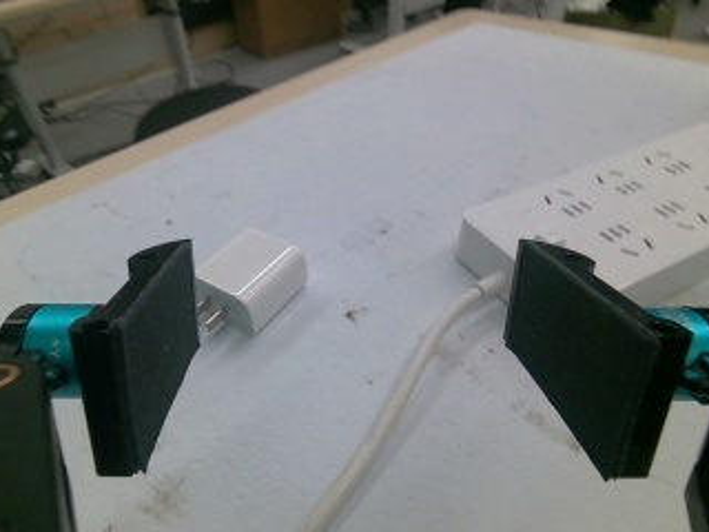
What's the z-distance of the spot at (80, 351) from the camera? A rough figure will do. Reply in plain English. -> The image puts the spot at (80, 351) at a depth of 7 centimeters.
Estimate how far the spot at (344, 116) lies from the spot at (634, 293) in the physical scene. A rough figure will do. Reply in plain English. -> The real-world distance between the spot at (634, 293) and the spot at (344, 116) is approximately 29 centimeters.
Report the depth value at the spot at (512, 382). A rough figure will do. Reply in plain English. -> The camera depth at the spot at (512, 382) is 23 centimeters.
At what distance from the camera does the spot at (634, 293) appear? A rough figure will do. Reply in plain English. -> Relative to the camera, the spot at (634, 293) sits at a depth of 25 centimeters.
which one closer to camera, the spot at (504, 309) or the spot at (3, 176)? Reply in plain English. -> Of the spot at (504, 309) and the spot at (3, 176), the one in front from the camera's view is the spot at (504, 309).
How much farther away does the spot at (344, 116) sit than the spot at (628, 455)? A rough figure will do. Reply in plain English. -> Subtracting the depth of the spot at (628, 455) from that of the spot at (344, 116) gives 37 centimeters.
